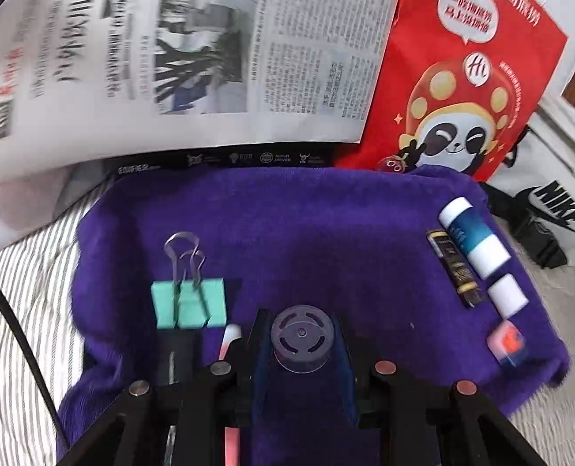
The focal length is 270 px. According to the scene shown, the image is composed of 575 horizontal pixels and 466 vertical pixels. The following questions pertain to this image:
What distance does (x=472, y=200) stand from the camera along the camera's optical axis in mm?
228

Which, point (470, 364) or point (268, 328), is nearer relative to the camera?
point (268, 328)

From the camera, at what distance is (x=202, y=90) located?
14.1cm

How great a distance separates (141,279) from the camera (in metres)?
0.148

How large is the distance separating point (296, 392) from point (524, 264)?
31.3cm

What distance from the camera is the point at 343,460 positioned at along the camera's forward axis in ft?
0.345

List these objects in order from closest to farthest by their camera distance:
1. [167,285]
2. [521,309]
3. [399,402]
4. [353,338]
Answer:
[399,402], [353,338], [167,285], [521,309]

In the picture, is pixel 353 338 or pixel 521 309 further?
pixel 521 309

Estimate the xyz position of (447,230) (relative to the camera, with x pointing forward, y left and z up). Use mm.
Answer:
(223, -150, 4)

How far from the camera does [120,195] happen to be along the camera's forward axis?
0.519ft

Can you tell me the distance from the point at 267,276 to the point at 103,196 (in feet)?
0.419

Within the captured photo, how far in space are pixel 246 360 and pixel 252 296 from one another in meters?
0.082

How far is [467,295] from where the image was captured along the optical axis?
179 millimetres

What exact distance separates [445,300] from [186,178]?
21.4 centimetres

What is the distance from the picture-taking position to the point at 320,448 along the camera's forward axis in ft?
0.358

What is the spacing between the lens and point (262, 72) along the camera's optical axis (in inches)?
5.95

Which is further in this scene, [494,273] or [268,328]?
[494,273]

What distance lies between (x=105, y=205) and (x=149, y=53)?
100 mm

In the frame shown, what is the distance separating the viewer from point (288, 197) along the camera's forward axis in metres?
0.199

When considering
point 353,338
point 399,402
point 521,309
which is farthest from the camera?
point 521,309

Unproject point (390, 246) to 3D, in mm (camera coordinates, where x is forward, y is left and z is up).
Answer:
(208, -83, -10)

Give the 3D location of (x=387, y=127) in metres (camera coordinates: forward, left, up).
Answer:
(0.208, -0.084, 0.092)

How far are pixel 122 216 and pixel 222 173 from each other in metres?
0.075
